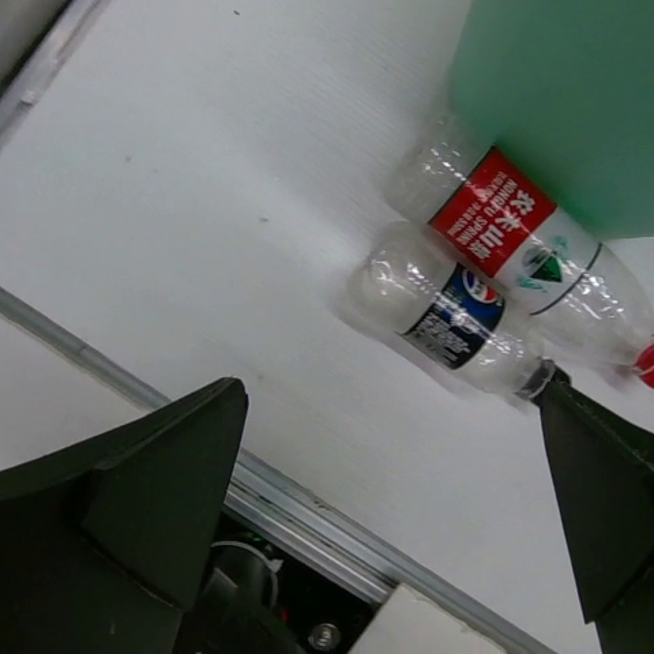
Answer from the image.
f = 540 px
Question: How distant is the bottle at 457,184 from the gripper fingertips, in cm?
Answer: 19cm

